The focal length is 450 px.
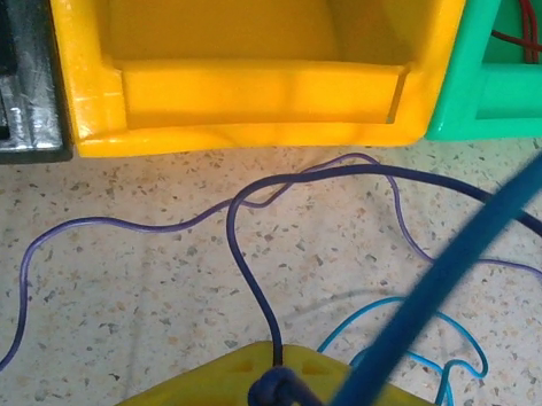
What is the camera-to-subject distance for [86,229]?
0.504 feet

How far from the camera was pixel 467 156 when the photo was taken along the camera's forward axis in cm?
20.4

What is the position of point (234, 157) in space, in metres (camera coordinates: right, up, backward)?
(-0.014, 0.018, -0.176)

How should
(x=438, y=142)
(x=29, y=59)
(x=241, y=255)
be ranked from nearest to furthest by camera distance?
(x=29, y=59) → (x=241, y=255) → (x=438, y=142)

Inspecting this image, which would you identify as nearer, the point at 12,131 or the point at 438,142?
the point at 12,131

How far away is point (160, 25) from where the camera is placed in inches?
7.15

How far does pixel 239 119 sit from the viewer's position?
5.66 inches

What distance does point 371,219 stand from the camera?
182mm

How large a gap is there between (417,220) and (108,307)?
0.409 feet

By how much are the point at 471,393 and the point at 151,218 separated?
0.137 meters

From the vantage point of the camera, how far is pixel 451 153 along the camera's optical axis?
0.664ft

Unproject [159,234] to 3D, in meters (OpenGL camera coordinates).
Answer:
(-0.040, -0.011, -0.159)

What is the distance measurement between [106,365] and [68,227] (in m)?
0.048

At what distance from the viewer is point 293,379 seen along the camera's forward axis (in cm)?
7.3

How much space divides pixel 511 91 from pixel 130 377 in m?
0.168

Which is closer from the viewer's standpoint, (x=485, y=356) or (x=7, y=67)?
(x=7, y=67)

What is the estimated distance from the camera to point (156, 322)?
0.490 ft

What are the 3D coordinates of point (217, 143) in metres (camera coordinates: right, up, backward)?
(-0.017, 0.019, -0.144)

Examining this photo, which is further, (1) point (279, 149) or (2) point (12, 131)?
(1) point (279, 149)

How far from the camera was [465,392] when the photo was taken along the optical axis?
167mm

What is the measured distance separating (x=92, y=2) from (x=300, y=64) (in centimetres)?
6.3

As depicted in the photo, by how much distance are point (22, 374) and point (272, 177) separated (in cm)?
10.8

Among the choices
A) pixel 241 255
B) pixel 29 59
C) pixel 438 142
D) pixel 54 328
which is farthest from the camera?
pixel 438 142
